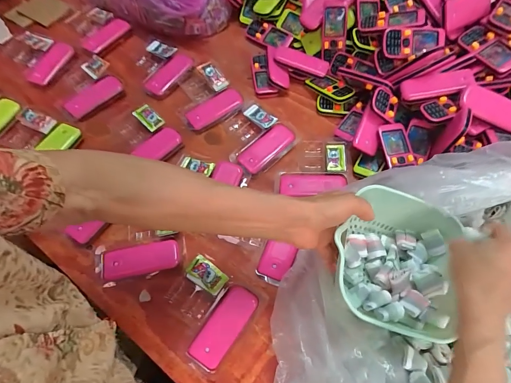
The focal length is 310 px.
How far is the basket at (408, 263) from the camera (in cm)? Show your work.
Opposite edges: (400, 191), (400, 334)
True size across the view ≈ 17.0 cm
Size in the image = 334 - 191 = 143 px
Depth = focal length · true size / size in the image = 310 · 17.0 / 143 = 36.9 cm
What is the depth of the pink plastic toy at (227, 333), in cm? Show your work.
Opposite edges: (247, 290), (198, 364)
True size across the view ≈ 11.8 cm
Size in the image = √((247 - 198)² + (364 - 290)²) = 89 px
Depth = focal length · true size / size in the image = 310 · 11.8 / 89 = 41.1 cm
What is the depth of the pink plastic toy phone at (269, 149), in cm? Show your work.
Opposite edges: (243, 168), (291, 130)
True size across the view ≈ 10.4 cm
Size in the image = √((291 - 243)² + (168 - 130)²) = 61 px
Depth = focal length · true size / size in the image = 310 · 10.4 / 61 = 52.9 cm
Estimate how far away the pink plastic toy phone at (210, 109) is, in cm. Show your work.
Opposite edges: (188, 124), (240, 95)
True size across the view ≈ 10.8 cm
Size in the image = √((240 - 188)² + (124 - 95)²) = 60 px
Depth = focal length · true size / size in the image = 310 · 10.8 / 60 = 55.8 cm
